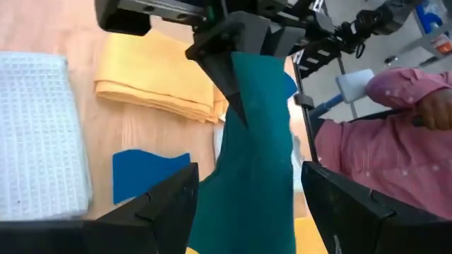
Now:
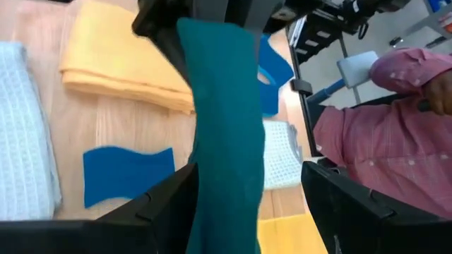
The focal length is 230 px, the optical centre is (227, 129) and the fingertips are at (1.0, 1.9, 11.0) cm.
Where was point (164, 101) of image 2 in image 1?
[183, 111]
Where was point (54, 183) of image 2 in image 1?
[87, 180]
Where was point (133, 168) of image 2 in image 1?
[155, 170]
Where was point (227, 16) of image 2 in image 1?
[262, 48]
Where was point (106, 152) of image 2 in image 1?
[131, 154]
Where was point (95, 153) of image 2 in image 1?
[122, 155]
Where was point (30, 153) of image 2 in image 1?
[69, 153]
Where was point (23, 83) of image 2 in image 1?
[66, 91]
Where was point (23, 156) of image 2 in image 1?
[64, 156]
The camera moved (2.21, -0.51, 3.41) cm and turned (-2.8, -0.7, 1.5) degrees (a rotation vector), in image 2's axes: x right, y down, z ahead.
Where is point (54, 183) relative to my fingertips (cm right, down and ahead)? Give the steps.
In image 1: (87, 180)
Lens distortion: small
Corrected for the turn = (87, 180) rotated by (2.8, 0.7, -1.5) degrees = (93, 172)
Disparity in x = 93 - 54 = 39 px
Pixels from centre = 93 - 227 = -134 px
Depth = (focal length * move right - pixels from centre * move ahead) / disparity = (230 * 2.21 - (-134) * 3.41) / 39 = (508.3 - (-456.94)) / 39 = 965.24 / 39 = 24.7 cm
Right of the camera ~ -19.0 cm
Down from the camera ~ 5.8 cm
Offset = (right, down, depth) - fingertips = (-19.0, 5.8, 24.7) - (1.0, 1.9, 11.0) = (-20.0, 3.9, 13.7) cm
Between the fingers? no
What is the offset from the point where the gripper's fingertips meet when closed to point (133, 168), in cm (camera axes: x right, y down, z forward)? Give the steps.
In image 1: (155, 170)
Lens distortion: small
Corrected for the turn = (155, 170) rotated by (2.8, 0.7, -1.5) degrees = (160, 160)
Disparity in x = 160 - 133 = 27 px
Pixels from centre = 160 - 227 = -67 px
Depth = (focal length * move right - pixels from centre * move ahead) / disparity = (230 * 2.21 - (-67) * 3.41) / 27 = (508.3 - (-228.47)) / 27 = 736.77 / 27 = 27.3 cm
Right of the camera = (x - centre x) * depth / focal length = (133 - 227) * 27.3 / 230 = -11.2 cm
Down from the camera = (y - centre y) * depth / focal length = (168 - 129) * 27.3 / 230 = 4.6 cm
Offset = (right, down, depth) - fingertips = (-11.2, 4.6, 27.3) - (1.0, 1.9, 11.0) = (-12.2, 2.7, 16.3) cm
Between the fingers? no
